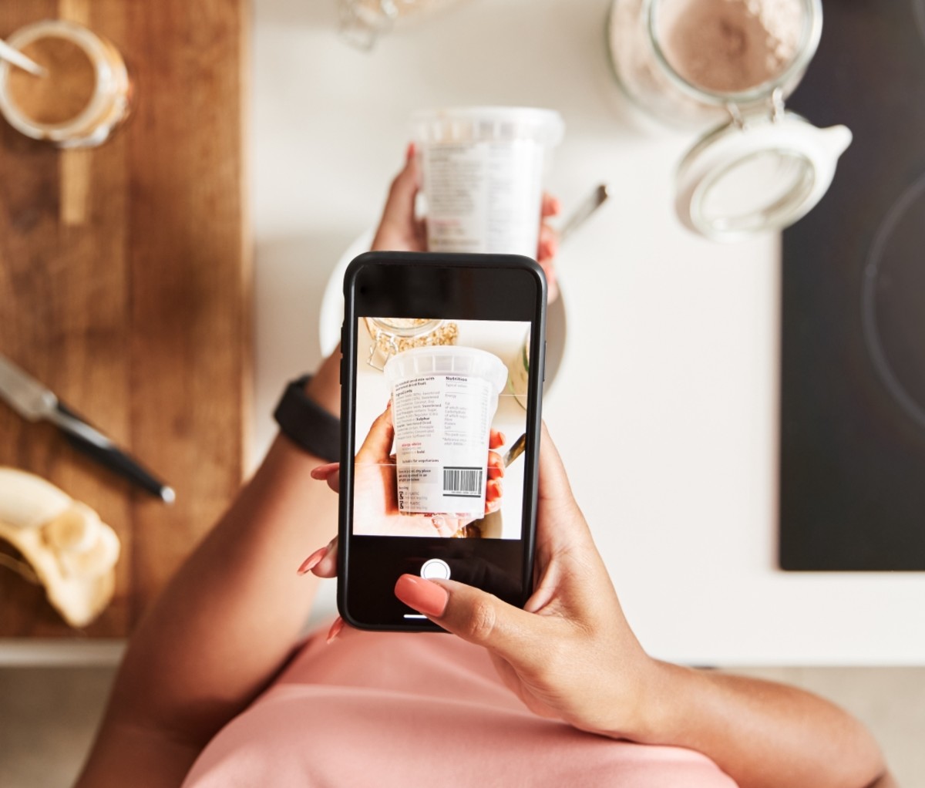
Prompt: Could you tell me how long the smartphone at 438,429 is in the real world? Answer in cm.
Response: Somewhere around 15.6 centimeters.

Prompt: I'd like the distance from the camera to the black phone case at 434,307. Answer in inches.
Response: Maybe 17.8 inches.

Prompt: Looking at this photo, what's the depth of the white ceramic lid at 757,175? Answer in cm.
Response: I'd estimate 68.1 centimeters.

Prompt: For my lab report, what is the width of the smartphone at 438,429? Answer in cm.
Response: I'd say 8.1 centimeters.

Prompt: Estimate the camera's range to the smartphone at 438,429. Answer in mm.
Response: 436 millimeters.

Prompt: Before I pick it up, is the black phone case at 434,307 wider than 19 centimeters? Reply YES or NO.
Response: NO

